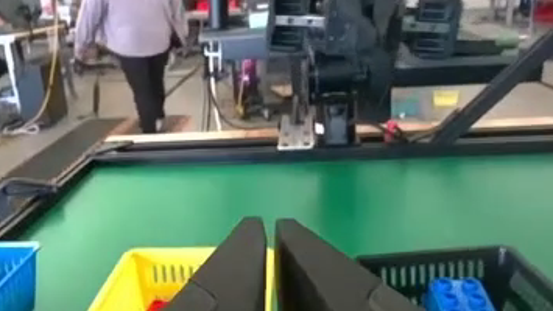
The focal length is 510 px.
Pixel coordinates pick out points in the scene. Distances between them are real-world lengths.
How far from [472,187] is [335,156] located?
18.6 cm

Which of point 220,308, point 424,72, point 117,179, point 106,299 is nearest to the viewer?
point 220,308

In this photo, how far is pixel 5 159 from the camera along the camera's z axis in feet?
10.92

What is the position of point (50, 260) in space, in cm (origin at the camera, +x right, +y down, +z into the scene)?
(-23.0, 10.7, 49.2)

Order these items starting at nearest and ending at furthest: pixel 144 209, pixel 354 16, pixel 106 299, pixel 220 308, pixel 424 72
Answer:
pixel 220 308 < pixel 106 299 < pixel 354 16 < pixel 144 209 < pixel 424 72

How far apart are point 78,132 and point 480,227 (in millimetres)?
3608

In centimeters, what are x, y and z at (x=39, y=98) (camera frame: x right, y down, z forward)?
(-189.7, -45.4, 385.4)

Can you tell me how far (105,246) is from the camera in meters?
0.52

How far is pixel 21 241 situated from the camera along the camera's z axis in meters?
0.54

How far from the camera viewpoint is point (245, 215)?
22.68 inches

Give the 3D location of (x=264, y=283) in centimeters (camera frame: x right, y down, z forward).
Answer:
(-0.2, 1.9, 7.4)

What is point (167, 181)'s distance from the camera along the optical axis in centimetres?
68.4

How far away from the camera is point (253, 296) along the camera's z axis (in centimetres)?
6.9

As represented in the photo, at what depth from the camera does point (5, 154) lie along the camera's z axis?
3.44 metres

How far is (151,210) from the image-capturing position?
0.60 metres

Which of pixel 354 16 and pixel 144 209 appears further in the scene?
pixel 144 209

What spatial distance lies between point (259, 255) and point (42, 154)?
3648 millimetres

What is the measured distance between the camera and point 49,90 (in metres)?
3.86

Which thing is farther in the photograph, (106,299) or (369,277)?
(106,299)

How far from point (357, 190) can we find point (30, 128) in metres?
3.86

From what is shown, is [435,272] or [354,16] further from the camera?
[354,16]

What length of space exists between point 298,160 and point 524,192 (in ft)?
0.94

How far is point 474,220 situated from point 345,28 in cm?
24.0
